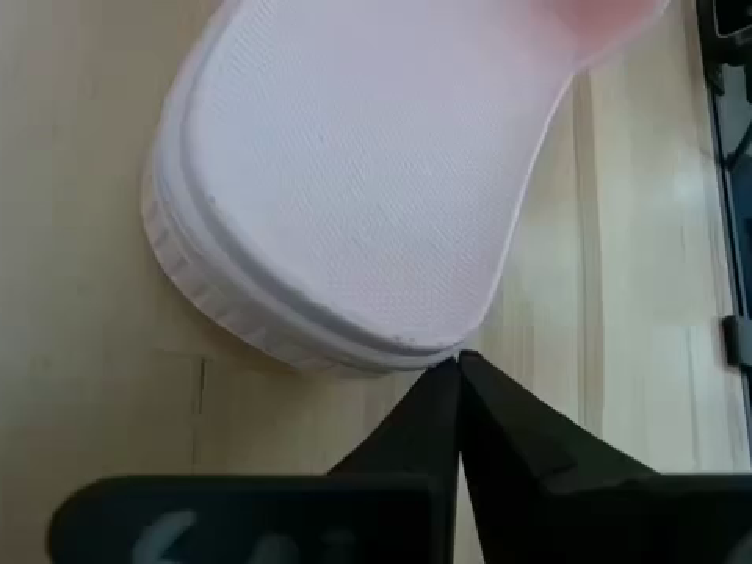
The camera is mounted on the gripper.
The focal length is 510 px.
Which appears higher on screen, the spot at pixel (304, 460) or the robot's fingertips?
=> The robot's fingertips.
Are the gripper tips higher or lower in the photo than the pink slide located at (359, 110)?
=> Lower.
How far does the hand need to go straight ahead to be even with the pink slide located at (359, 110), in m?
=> 0.016 meters.
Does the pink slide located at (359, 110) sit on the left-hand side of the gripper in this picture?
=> Yes.
